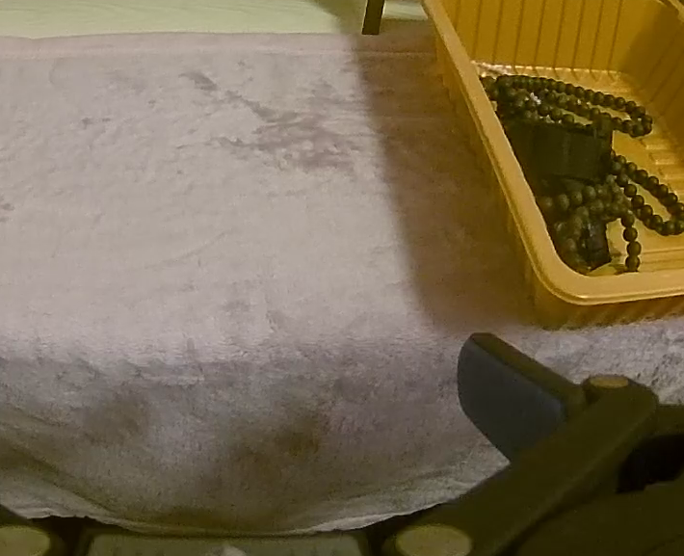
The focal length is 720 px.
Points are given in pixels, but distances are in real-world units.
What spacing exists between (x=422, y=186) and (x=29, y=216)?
200 mm

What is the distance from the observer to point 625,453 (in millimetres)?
83

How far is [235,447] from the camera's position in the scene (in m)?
0.33

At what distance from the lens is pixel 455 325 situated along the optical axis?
1.060 ft

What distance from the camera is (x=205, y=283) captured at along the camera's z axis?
12.39 inches

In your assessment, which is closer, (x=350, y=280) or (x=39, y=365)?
(x=39, y=365)

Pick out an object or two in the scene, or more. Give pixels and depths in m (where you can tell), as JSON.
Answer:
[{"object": "dark bead necklaces", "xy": [591, 162]}, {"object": "towel-covered table", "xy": [99, 210], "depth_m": 0.330}]

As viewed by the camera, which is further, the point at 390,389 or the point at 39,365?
the point at 390,389

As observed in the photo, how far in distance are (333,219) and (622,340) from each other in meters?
0.16

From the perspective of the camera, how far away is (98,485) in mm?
326

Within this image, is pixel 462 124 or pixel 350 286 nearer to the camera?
pixel 350 286

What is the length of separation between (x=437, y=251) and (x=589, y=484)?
0.28 metres

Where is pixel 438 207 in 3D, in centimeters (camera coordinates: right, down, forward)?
(5.0, -3.5, 36.8)

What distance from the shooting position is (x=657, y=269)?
0.36 meters

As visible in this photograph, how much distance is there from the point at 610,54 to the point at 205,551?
0.49 m

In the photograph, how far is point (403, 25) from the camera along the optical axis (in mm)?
481

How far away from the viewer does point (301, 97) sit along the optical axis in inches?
16.10

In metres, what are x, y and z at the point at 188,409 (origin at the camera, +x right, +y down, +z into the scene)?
(-0.065, 0.058, 0.306)
